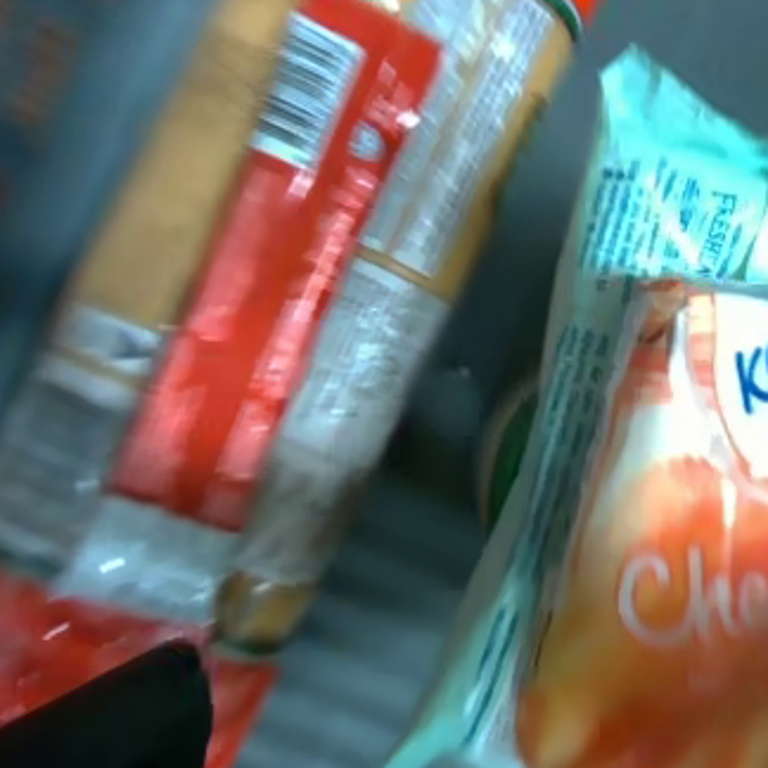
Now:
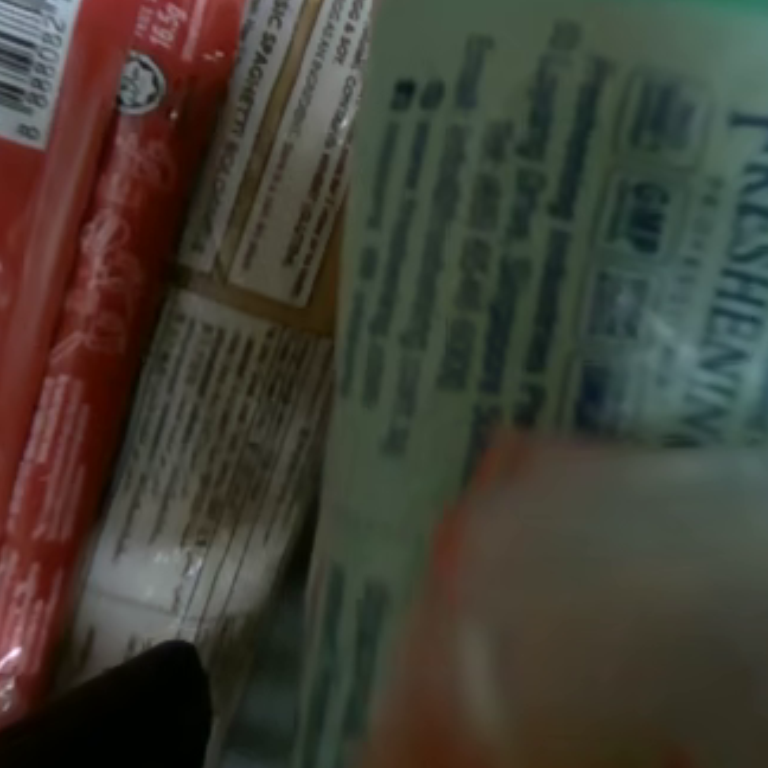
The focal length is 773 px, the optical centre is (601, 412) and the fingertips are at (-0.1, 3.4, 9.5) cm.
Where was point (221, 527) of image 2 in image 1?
[364, 407]
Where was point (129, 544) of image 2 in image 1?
[312, 411]
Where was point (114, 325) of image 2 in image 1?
[334, 273]
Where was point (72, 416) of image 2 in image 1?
[302, 324]
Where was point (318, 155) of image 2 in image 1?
[450, 190]
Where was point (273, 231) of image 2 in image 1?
[418, 231]
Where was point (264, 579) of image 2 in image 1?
[379, 447]
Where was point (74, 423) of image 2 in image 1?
[299, 329]
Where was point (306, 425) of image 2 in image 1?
[422, 348]
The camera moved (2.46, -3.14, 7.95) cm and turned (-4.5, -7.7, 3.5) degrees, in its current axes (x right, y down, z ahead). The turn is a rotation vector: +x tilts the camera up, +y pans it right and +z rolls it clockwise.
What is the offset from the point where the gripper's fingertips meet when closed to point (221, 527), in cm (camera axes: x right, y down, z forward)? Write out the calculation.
Match in image 1: (364, 407)
Lens distortion: small
Without the rotation = (364, 407) rotated by (4.5, 7.7, -3.5) degrees = (472, 358)
Disparity in x = 472 - 221 = 251 px
Pixels from centre = 472 - 601 = -129 px
Depth = (focal length × move right - pixels from centre × move ahead) / disparity = (773 × 2.46 - (-129) × 7.95) / 251 = (1901.58 - (-1025.55)) / 251 = 2927.13 / 251 = 11.7 cm
Right of the camera = (x - centre x) × depth / focal length = (221 - 601) × 11.7 / 773 = -5.8 cm
Down from the camera = (y - centre y) × depth / focal length = (527 - 412) × 11.7 / 773 = 1.7 cm
From the fingertips = (right, down, depth) - fingertips = (-5.8, 1.7, 11.7) - (-0.1, 3.4, 9.5) = (-5.7, -1.7, 2.2) cm
Between the fingers? no
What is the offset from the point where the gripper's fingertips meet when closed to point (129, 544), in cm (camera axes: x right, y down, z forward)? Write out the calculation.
Match in image 1: (312, 411)
Lens distortion: small
Without the rotation = (312, 411) rotated by (4.5, 7.7, -3.5) degrees = (423, 365)
Disparity in x = 423 - 129 = 294 px
Pixels from centre = 423 - 601 = -178 px
Depth = (focal length × move right - pixels from centre × move ahead) / disparity = (773 × 2.46 - (-178) × 7.95) / 294 = (1901.58 - (-1415.1)) / 294 = 3316.68 / 294 = 11.3 cm
Right of the camera = (x - centre x) × depth / focal length = (129 - 601) × 11.3 / 773 = -6.9 cm
Down from the camera = (y - centre y) × depth / focal length = (544 - 412) × 11.3 / 773 = 1.9 cm
From the fingertips = (right, down, depth) - fingertips = (-6.9, 1.9, 11.3) - (-0.1, 3.4, 9.5) = (-6.8, -1.5, 1.8) cm
Between the fingers? no
